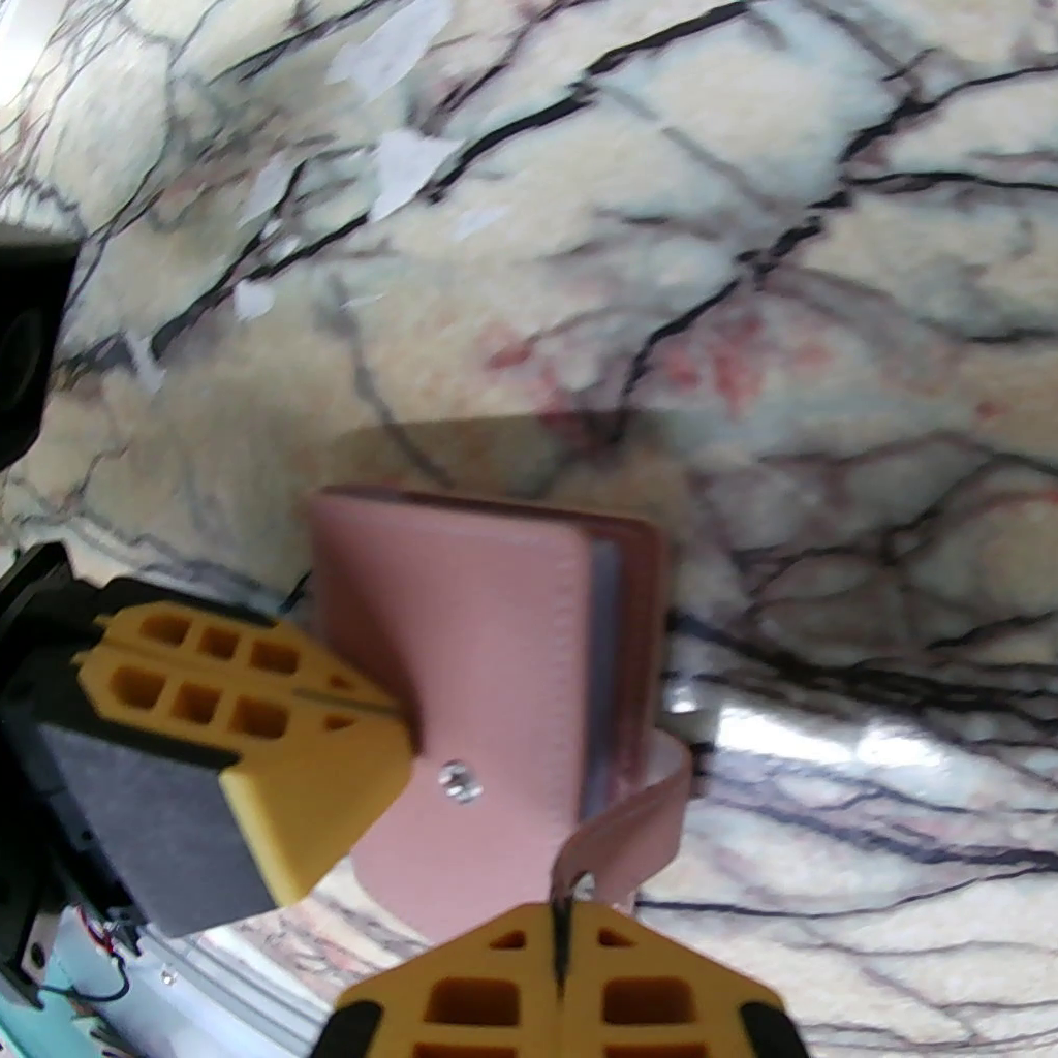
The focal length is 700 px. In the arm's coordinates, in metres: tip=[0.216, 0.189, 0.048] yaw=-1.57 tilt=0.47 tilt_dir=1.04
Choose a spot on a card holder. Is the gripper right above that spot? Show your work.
Card holder: pixel (512, 622)
Going straight down, the gripper lands at: (610, 835)
Error right in the picture ≈ -0.020 m
Error up in the picture ≈ 0.030 m
Picture right, in the arm's axes = (cos(yaw), sin(yaw)) = (cos(-1.57), sin(-1.57)) = (0.001, -1.000)
Picture up, in the arm's axes = (-sin(yaw), cos(yaw)) = (1.000, 0.001)
Move = error right · picture right + error up · picture up = -0.020 · (0.001, -1.000) + 0.030 · (1.000, 0.001) = (0.030, 0.020) m
Goal = tip + move = (0.216, 0.189) + (0.030, 0.020) = (0.246, 0.209) m
Distance to move = √(0.030² + 0.020²) = 0.036 m
Lined up (within 0.02 m)? 0.036 ≥ 0.02, so no
